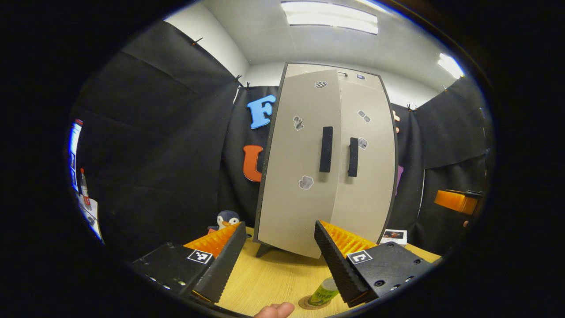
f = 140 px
Q1. Estimate the real-world distance between the cabinet located at [327, 164] and the penguin toy located at [226, 219]. Report lengths in m.
A1. Roughly 0.485 metres

Q2. Tell me which of the cabinet located at [327, 164] and the surface at [283, 130] is more distant from the lens.
A2. The surface at [283, 130]

Q3. For this image, determine the depth of the penguin toy located at [226, 219]. Report lengths in m.
A3. Roughly 0.530 metres

Q4. Is the distance from the camera to the surface at [251, 221] greater than the distance to the surface at [362, 110]?
A4. Yep

Q5. Could you estimate how far the surface at [196, 248] is from the camera (m)?
A5. Roughly 0.074 metres

Q6. How far from the camera would you say the surface at [282, 137] is (m)?
A6. Roughly 0.480 metres

